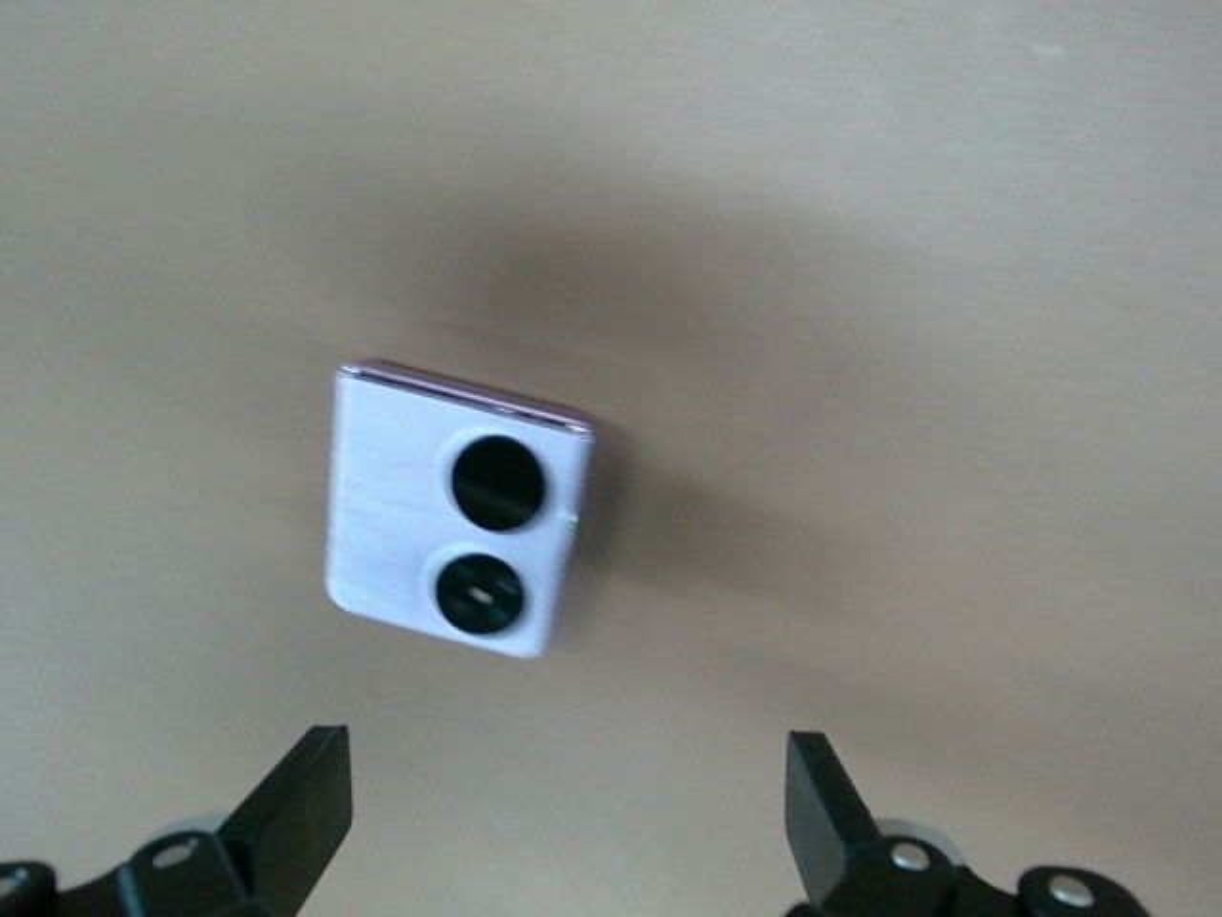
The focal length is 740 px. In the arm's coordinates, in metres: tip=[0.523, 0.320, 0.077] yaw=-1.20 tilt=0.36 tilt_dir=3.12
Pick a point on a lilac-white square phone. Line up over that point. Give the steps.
Lilac-white square phone: at (457, 507)
Where the gripper would land: (619, 556)
Offset right in the image ≈ -0.047 m
Offset up in the image ≈ 0.024 m
Image right, in the arm's axes = (cos(yaw), sin(yaw)) = (cos(-1.20), sin(-1.20)) = (0.362, -0.932)
Image up, in the arm's axes = (-sin(yaw), cos(yaw)) = (0.932, 0.362)
Move = offset right × image right + offset up × image up = -0.047 × (0.362, -0.932) + 0.024 × (0.932, 0.362) = (0.005, 0.052) m
Goal = tip + move = (0.523, 0.320) + (0.005, 0.052) = (0.528, 0.372) m
Length of the move = √(0.005² + 0.052²) = 0.052 m
Already lined up (within 0.02 m)? 0.052 ≥ 0.02, so no
